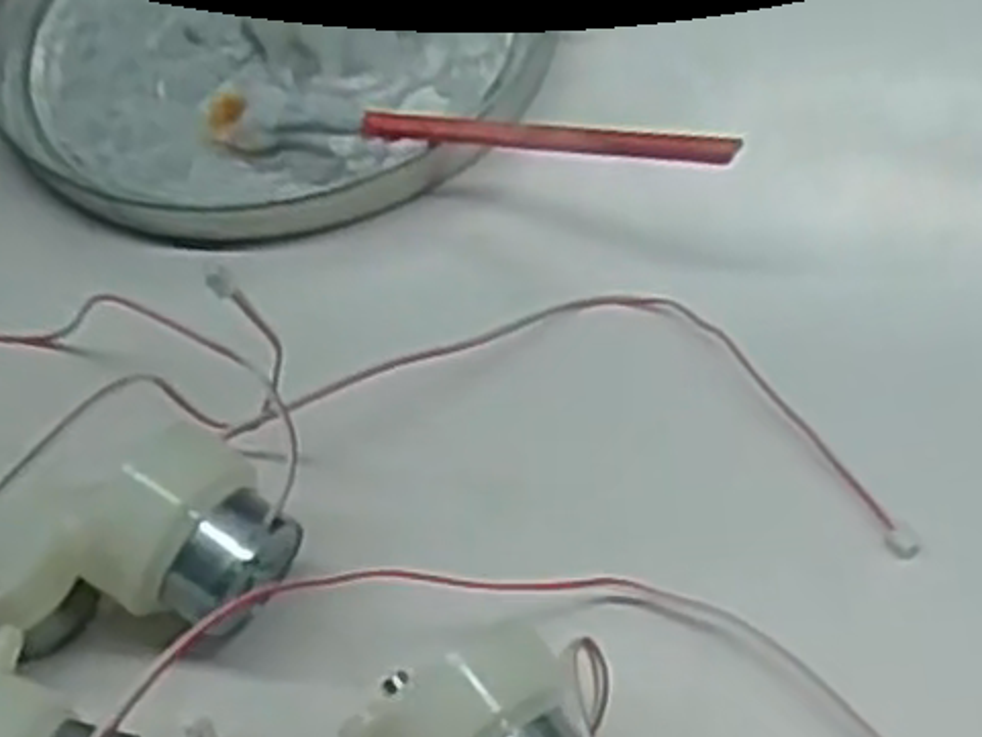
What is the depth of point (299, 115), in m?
0.28
